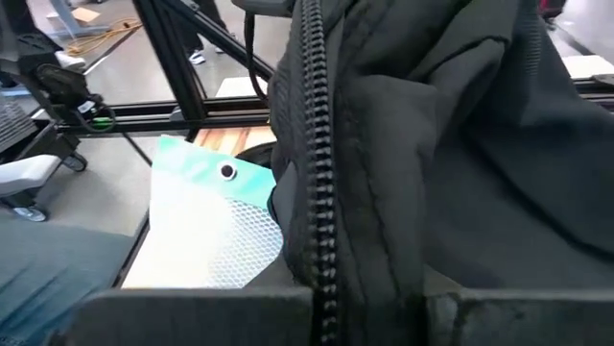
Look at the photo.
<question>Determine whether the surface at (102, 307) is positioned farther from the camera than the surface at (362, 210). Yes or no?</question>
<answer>no</answer>
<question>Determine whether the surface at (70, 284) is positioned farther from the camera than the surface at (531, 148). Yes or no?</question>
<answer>yes</answer>
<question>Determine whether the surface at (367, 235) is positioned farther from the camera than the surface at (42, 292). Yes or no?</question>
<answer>no</answer>
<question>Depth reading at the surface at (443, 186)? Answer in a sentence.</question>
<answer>The surface at (443, 186) sits 0.208 m from the camera.</answer>
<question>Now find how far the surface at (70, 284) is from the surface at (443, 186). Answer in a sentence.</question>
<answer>The direct distance between the surface at (443, 186) and the surface at (70, 284) works out to 0.517 m.</answer>
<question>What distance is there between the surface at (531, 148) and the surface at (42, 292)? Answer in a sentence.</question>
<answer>A string stretched from the surface at (531, 148) to the surface at (42, 292) would measure 0.612 m.</answer>
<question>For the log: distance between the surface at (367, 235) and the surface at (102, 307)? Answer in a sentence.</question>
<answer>Taking depth into account, the surface at (367, 235) and the surface at (102, 307) are 0.058 m apart.</answer>
